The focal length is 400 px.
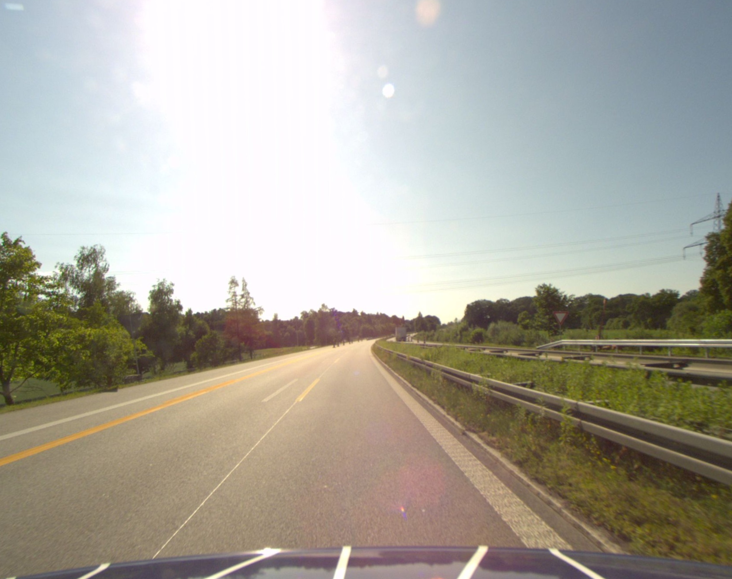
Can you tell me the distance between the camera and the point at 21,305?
14.6 m

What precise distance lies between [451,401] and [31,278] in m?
16.3

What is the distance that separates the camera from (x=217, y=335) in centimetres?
3685

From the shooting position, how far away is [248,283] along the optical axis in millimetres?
48987

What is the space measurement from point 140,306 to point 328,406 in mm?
52557

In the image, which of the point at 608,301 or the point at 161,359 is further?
the point at 161,359

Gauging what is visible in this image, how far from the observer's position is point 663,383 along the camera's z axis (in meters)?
4.91

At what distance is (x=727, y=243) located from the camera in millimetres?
71349

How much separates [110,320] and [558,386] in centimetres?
2220

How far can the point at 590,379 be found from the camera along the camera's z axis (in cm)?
537

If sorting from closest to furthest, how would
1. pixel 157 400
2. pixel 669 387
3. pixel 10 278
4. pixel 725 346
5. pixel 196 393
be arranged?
pixel 669 387, pixel 157 400, pixel 196 393, pixel 10 278, pixel 725 346

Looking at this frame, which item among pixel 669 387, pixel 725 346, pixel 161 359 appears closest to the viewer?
pixel 669 387

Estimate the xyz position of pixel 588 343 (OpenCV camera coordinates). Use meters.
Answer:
(14.46, 3.63, 26.86)

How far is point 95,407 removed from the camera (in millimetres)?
10341

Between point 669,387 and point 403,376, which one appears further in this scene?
point 403,376

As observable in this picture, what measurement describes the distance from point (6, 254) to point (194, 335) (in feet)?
184

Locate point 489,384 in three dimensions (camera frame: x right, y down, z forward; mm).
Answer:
(2324, 1834, 7612)

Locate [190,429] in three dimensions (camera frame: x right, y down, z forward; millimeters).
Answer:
(-3424, 2708, 7344)

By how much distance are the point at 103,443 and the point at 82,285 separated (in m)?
45.2

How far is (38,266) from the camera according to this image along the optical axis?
1489 centimetres

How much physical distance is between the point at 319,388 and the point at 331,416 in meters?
5.19

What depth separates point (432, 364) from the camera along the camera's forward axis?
42.4 ft
